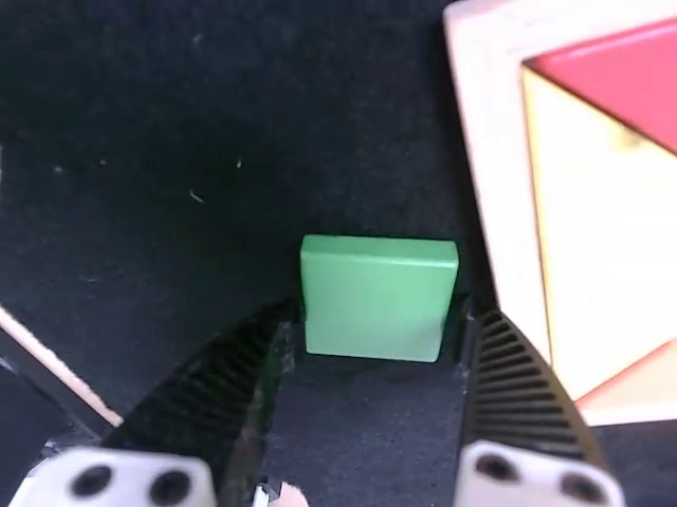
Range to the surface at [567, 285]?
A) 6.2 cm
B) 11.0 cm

B)

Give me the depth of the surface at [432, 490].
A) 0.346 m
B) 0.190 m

B)

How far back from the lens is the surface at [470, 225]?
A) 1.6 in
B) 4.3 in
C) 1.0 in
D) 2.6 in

B)

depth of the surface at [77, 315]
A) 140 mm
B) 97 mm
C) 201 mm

A)

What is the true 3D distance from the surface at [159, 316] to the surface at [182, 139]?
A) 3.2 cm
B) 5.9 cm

B)

